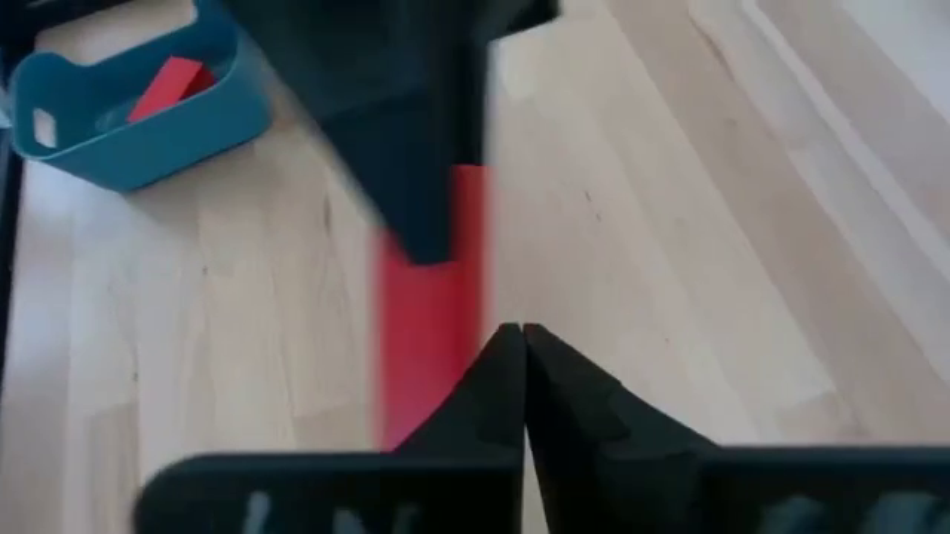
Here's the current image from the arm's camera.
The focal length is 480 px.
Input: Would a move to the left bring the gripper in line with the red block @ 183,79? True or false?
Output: true
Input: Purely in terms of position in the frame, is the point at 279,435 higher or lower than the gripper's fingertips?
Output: lower
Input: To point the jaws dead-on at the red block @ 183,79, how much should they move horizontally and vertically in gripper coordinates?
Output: 21.4 centimetres to the left and 6.0 centimetres up
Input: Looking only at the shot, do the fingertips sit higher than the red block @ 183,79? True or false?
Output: false
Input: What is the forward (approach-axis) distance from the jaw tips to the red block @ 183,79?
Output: about 26.4 centimetres
